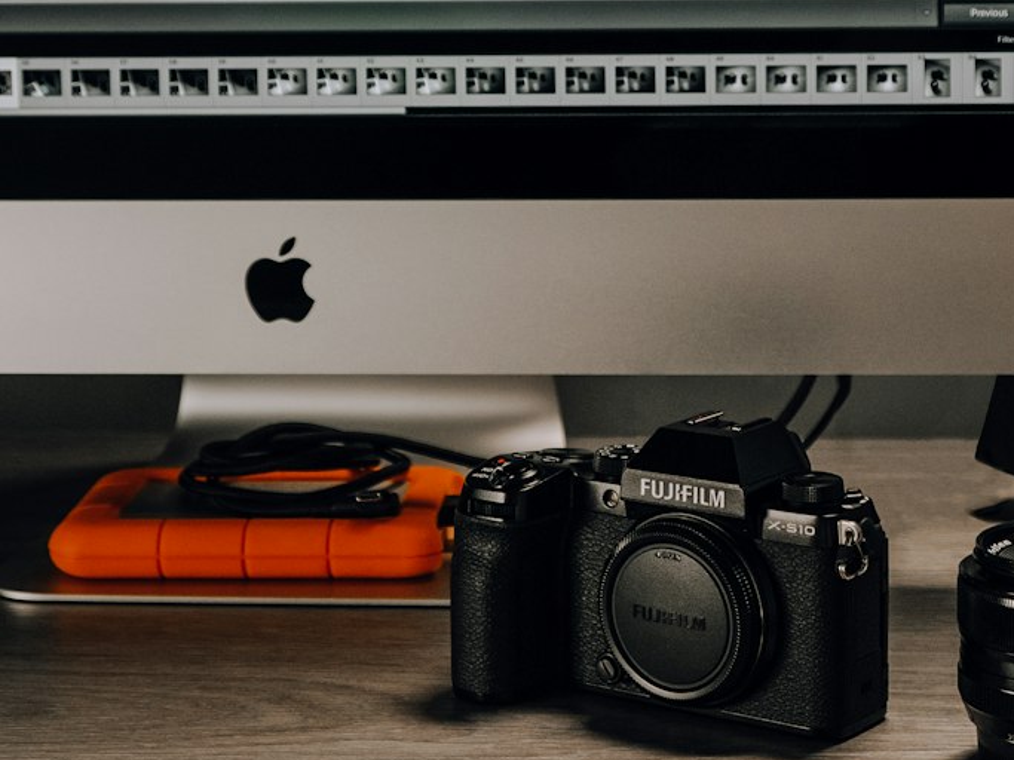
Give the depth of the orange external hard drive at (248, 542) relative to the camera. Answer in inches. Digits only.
34.4
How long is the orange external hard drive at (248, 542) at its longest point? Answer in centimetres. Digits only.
12.4
